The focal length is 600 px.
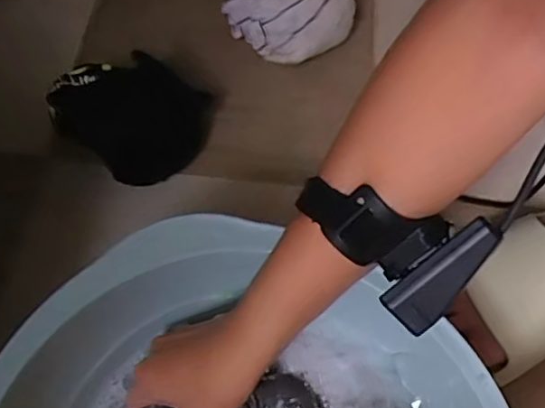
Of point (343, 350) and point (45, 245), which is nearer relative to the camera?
point (343, 350)

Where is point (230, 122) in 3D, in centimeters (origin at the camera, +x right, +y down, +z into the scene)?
(-4.1, -7.8, 57.8)

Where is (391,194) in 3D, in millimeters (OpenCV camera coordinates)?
(58, -5, 293)

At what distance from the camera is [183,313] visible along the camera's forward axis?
0.426 m

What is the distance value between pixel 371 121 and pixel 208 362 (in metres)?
0.171

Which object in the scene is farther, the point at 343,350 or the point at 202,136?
the point at 202,136

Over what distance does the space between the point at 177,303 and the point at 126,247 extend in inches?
2.37

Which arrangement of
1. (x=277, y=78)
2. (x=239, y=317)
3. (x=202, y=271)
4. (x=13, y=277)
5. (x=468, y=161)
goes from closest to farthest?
(x=468, y=161) < (x=239, y=317) < (x=202, y=271) < (x=13, y=277) < (x=277, y=78)

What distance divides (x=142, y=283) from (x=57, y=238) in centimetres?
18.9

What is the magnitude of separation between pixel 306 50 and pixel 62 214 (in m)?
0.277

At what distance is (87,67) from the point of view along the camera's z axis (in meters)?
0.511

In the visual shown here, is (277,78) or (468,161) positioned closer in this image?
(468,161)

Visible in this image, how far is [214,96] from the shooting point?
1.868 ft

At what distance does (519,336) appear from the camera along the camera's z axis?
43.6cm

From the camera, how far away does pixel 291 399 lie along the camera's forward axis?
0.408 metres

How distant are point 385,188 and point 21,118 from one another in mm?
519

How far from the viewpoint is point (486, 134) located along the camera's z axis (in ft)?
0.908

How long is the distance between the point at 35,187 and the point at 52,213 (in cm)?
2.8

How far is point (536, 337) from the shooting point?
17.26 inches

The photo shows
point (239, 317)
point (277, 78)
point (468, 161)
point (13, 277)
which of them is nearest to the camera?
point (468, 161)

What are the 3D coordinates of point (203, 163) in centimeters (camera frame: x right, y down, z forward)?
(-6.3, -3.7, 55.4)

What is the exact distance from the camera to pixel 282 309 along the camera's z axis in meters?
0.327

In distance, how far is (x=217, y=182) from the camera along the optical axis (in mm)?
552
